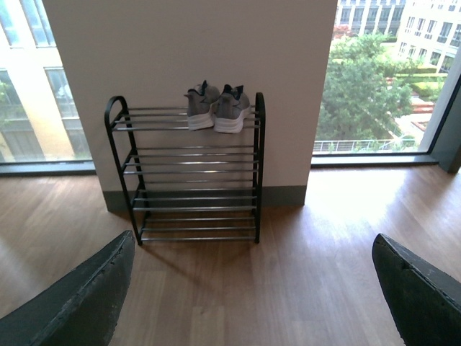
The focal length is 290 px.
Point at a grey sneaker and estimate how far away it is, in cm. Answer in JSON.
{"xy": [204, 96], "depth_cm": 83.7}
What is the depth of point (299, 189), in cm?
126.6
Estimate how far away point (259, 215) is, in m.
1.078
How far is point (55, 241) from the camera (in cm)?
112.2
